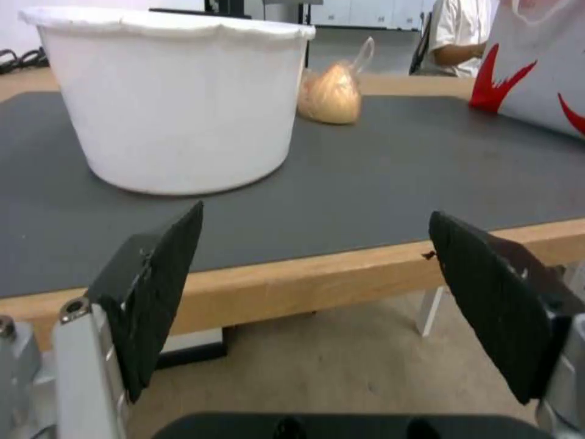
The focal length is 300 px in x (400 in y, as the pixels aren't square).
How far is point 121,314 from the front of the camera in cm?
7.6

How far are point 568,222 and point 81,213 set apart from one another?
15.45 inches

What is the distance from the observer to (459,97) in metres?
0.63

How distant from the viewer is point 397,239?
215mm

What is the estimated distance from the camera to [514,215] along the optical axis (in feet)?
0.82

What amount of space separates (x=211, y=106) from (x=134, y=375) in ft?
0.51

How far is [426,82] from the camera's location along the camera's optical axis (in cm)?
75.6

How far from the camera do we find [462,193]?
275mm

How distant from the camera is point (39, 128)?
13.04 inches

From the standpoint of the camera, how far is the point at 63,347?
6.7 cm

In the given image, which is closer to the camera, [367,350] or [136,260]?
[136,260]

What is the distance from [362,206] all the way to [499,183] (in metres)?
0.16

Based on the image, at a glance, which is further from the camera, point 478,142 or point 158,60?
point 478,142

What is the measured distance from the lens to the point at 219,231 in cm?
20.7

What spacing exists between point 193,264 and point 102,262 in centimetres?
5.4

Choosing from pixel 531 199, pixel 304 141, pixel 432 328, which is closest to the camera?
pixel 531 199

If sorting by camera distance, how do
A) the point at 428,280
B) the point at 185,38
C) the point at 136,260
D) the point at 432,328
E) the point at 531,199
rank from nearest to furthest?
the point at 136,260 → the point at 185,38 → the point at 428,280 → the point at 531,199 → the point at 432,328

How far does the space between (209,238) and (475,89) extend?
0.58 metres

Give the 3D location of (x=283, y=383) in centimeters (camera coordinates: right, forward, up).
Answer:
(-3.0, 102.9, -42.7)

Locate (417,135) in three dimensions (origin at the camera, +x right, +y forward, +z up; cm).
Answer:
(17.1, 40.2, 8.8)

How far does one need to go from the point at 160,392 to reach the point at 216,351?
0.20 metres

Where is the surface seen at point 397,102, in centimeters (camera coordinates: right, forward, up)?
(19.7, 54.8, 16.6)

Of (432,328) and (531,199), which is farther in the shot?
(432,328)
